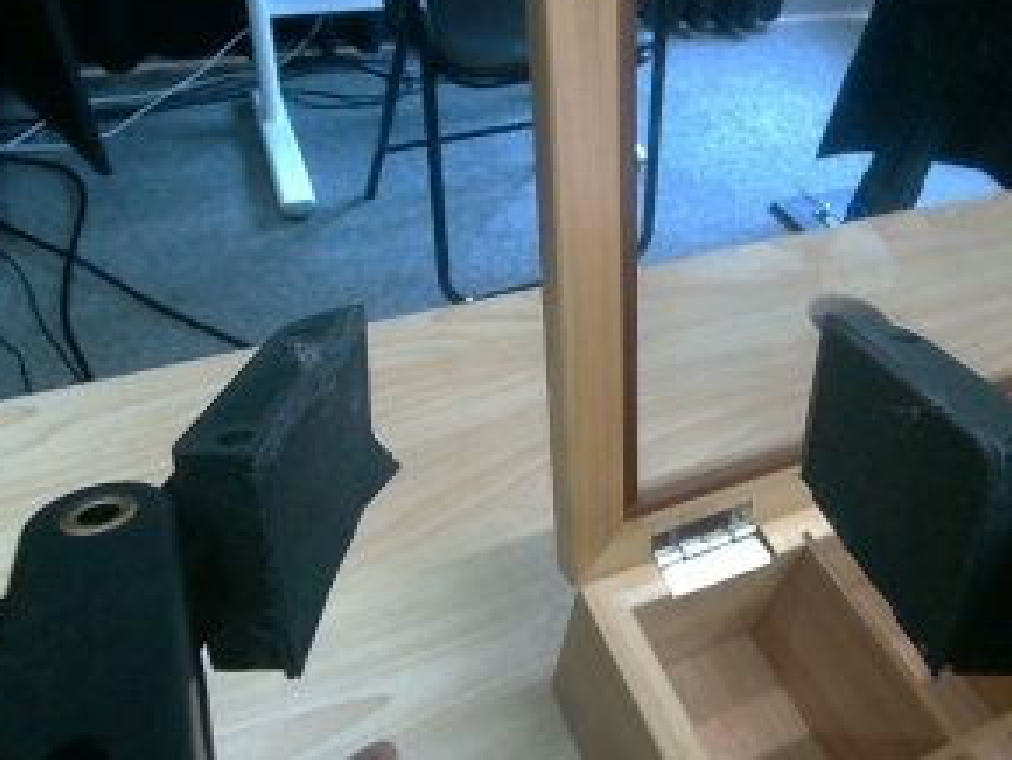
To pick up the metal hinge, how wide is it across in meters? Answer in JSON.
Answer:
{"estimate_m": 0.019}
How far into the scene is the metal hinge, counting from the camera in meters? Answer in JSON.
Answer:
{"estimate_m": 0.247}
